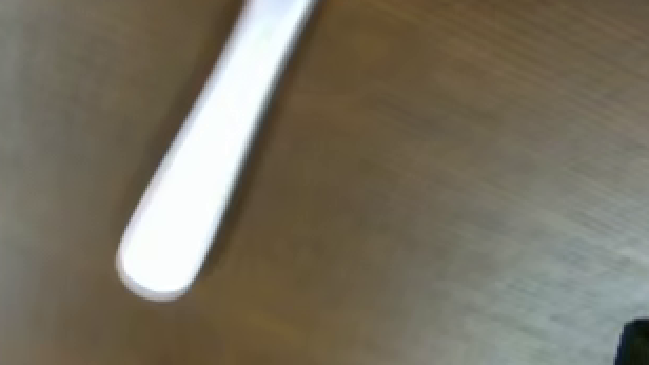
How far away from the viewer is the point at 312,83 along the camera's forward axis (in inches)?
6.10

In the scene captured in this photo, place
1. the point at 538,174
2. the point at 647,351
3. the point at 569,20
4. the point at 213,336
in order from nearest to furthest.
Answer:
the point at 647,351 < the point at 569,20 < the point at 538,174 < the point at 213,336

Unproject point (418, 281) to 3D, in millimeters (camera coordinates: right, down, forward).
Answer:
(24, 26, 184)

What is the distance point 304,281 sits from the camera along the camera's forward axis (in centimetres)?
18.9

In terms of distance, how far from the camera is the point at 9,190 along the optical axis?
0.183 meters

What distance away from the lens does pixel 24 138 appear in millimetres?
173

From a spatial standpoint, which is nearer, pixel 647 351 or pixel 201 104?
pixel 647 351

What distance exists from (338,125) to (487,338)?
0.248ft

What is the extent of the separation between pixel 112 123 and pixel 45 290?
0.065 metres

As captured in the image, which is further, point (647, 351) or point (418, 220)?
point (418, 220)

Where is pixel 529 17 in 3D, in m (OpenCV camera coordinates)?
(0.042, -0.034, 0.141)

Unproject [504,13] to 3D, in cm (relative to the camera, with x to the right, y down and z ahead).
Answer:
(3.7, -3.5, 14.1)

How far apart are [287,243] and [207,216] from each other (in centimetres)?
2.2

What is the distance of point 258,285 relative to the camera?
19.1 cm

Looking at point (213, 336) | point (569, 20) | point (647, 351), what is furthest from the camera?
point (213, 336)

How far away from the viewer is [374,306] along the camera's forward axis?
7.50 inches

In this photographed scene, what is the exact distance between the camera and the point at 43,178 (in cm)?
17.9

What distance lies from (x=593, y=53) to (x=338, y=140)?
0.059m

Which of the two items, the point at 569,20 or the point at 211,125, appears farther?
the point at 211,125

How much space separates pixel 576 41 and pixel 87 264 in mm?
141

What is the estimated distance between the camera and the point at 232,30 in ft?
0.491

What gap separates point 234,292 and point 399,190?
0.057 metres

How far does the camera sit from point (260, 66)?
152mm
